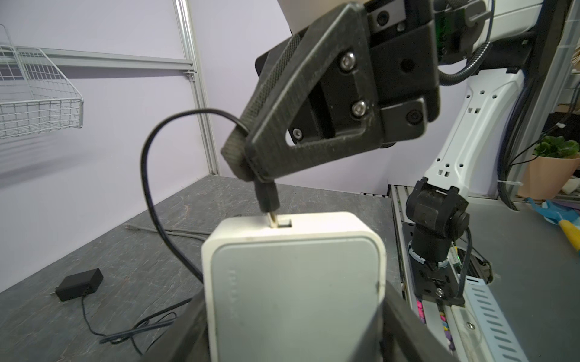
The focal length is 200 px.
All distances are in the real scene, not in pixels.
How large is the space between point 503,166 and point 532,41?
1.211 feet

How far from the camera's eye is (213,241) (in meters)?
0.074

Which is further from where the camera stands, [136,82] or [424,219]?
[136,82]

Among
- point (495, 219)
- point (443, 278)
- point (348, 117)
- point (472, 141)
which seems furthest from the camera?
point (495, 219)

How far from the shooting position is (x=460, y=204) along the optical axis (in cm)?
32.9

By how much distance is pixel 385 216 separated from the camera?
1.771ft

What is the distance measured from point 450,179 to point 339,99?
1.103 feet

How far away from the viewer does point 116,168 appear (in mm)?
575

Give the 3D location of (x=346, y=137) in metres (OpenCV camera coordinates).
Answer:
(0.025, -0.018, 0.098)

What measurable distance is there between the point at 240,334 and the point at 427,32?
5.65 inches

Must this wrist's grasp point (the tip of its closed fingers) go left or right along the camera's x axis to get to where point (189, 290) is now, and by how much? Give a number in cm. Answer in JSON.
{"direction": "left", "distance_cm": 18.8}

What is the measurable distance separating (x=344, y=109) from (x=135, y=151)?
2.371ft

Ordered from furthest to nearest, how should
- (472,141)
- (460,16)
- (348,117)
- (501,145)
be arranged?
(501,145), (472,141), (460,16), (348,117)

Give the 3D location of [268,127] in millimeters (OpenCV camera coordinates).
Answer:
(-9, -16, 71)

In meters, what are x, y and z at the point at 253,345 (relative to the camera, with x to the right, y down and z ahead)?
(-0.015, 0.060, 0.078)

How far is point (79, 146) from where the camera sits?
50.1 cm

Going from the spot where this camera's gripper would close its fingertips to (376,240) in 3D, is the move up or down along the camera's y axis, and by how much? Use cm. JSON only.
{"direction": "up", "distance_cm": 2.9}

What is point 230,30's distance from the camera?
699 millimetres

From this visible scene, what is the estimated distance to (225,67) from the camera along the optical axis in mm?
749

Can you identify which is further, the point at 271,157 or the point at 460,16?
the point at 460,16

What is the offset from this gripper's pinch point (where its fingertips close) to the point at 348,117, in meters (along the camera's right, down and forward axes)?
(0.029, -0.080, 0.013)

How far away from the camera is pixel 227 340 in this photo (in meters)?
0.077

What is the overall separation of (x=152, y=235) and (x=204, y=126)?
472mm

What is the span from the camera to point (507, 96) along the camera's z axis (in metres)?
0.316

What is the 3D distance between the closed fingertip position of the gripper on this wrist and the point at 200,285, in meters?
0.357

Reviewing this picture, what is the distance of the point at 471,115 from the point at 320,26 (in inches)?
14.80

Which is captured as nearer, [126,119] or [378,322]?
[378,322]
